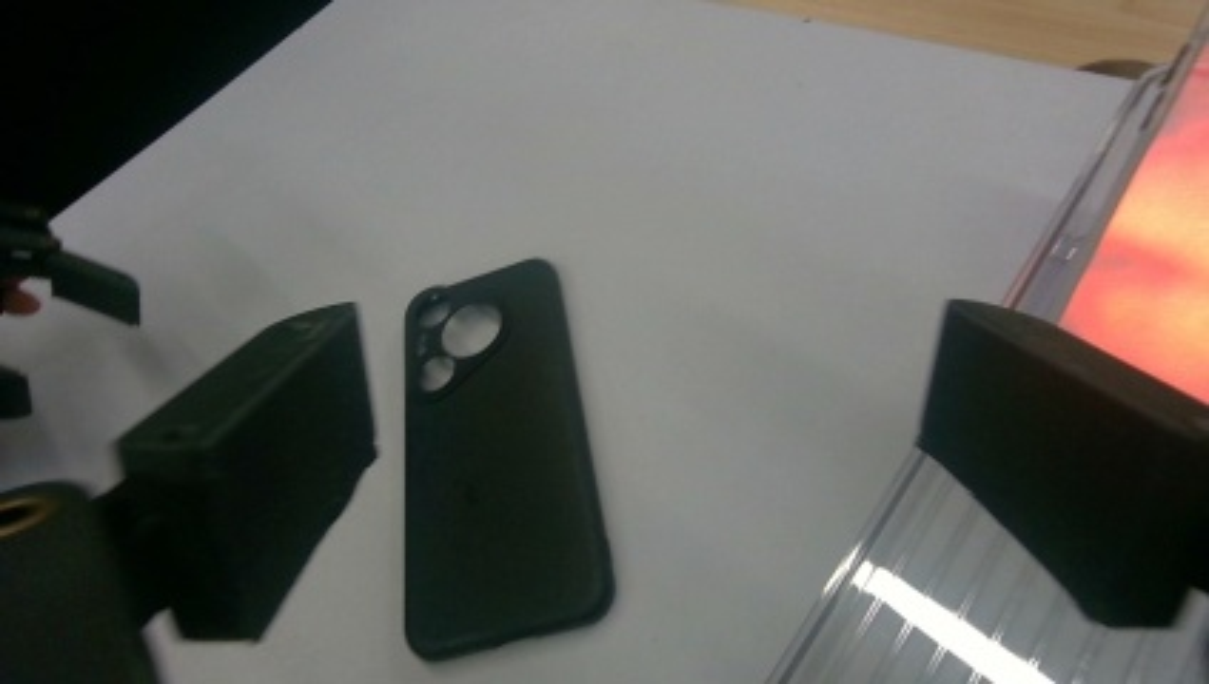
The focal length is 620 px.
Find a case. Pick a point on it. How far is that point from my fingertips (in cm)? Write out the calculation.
Where the fingertips would meet: at (652, 377), depth ≈ 11.2 cm
Case: at (500, 454), depth ≈ 24.3 cm
Ahead = object depth − fingertip depth = 24.3 − 11.2 = 13.1 cm
Right of the fingertips ≈ -4.9 cm
Down from the fingertips ≈ 3.8 cm
Distance = √(ahead² + right² + down²) = √(13.1² + (-4.9)² + 3.8²) = 14.5 cm
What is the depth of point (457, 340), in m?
0.282
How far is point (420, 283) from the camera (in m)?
0.321
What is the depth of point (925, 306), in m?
0.239
